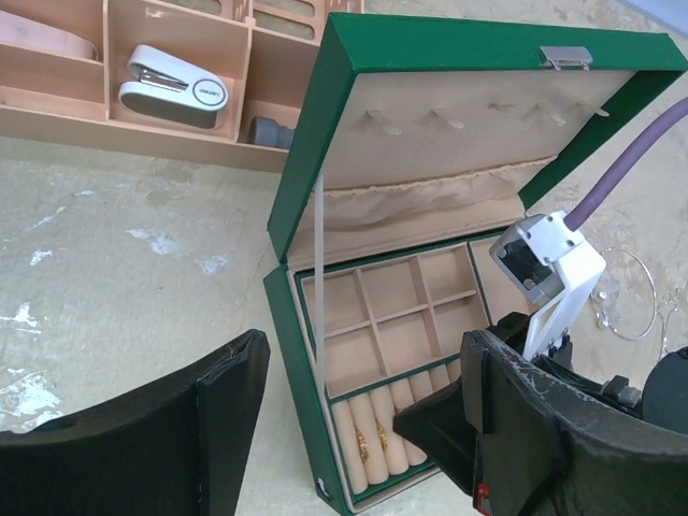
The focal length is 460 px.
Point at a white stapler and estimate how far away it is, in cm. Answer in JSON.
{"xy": [177, 94], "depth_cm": 30.2}
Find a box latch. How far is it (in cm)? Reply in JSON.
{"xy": [560, 58], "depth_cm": 21.3}
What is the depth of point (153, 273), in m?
0.324
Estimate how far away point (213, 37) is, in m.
0.302
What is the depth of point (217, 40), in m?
0.305
